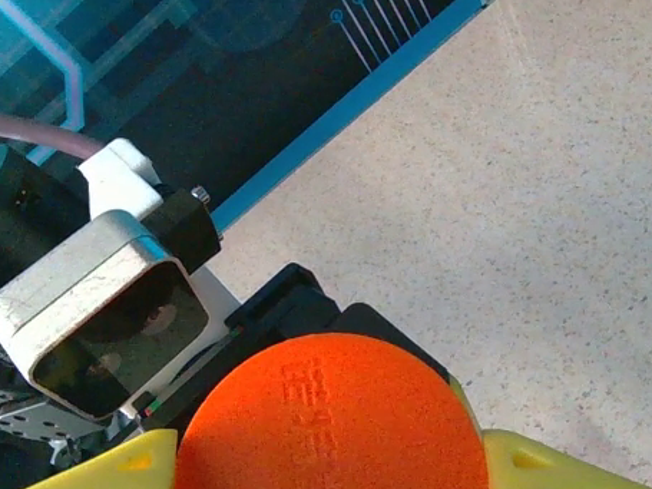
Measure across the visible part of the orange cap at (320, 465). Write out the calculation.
True size ≈ 4.4 cm
Opposite edges: (176, 465), (485, 465)
Size in pixels = 485 − 176 = 309 px
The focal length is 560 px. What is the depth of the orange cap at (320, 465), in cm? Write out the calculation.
Distance = focal length × true size ÷ size in pixels = 560 × 4.4 ÷ 309 = 8.0 cm
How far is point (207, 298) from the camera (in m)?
0.181
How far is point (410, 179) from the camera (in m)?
0.609
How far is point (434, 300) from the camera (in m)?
0.502
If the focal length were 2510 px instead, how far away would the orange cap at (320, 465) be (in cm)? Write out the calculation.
Distance = focal length × true size ÷ size in pixels = 2510 × 4.4 ÷ 309 = 35.7 cm
